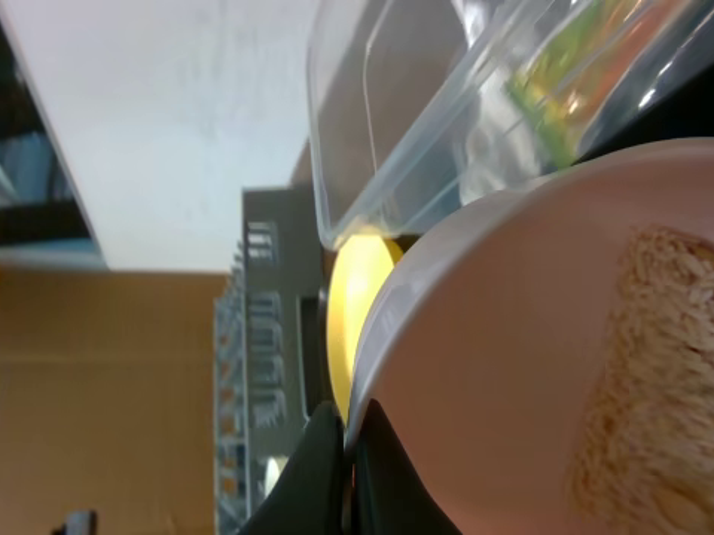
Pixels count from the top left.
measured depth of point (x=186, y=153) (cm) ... 72.4
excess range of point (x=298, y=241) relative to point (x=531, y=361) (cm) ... 48.3
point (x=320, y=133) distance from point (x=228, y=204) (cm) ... 66.5
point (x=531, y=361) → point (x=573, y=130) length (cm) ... 10.6
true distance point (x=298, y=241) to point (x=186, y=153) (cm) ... 25.5
